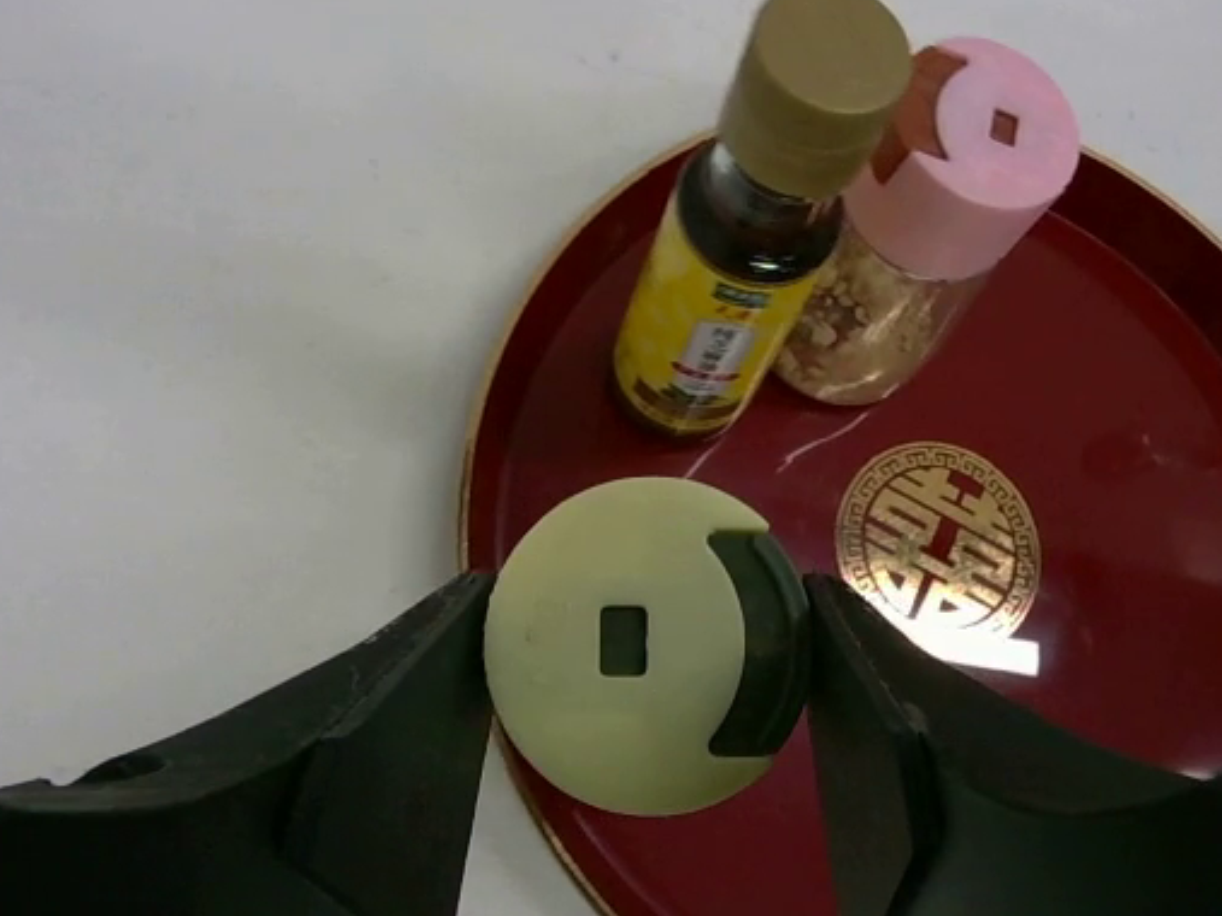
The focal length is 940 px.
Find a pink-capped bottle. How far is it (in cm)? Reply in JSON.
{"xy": [977, 153], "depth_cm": 21.1}
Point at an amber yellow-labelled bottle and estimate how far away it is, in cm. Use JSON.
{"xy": [748, 235], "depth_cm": 19.1}
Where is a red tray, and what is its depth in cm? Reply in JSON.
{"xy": [1126, 418], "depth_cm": 32.8}
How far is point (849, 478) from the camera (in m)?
0.30
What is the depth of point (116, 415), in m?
0.27
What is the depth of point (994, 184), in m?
0.21
